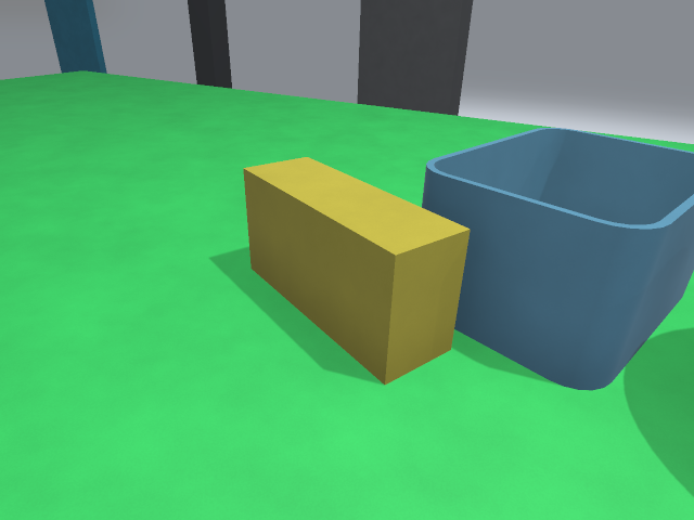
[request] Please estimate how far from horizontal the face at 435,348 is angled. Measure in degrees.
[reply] around 90 degrees
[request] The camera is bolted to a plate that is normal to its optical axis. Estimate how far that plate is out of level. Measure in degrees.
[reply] around 62 degrees
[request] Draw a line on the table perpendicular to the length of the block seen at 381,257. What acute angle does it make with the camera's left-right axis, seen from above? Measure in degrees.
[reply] around 38 degrees
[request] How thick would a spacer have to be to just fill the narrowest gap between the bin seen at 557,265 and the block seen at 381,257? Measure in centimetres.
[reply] around 1.4 centimetres
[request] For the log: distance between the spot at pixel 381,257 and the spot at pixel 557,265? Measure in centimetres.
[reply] around 8.4 centimetres
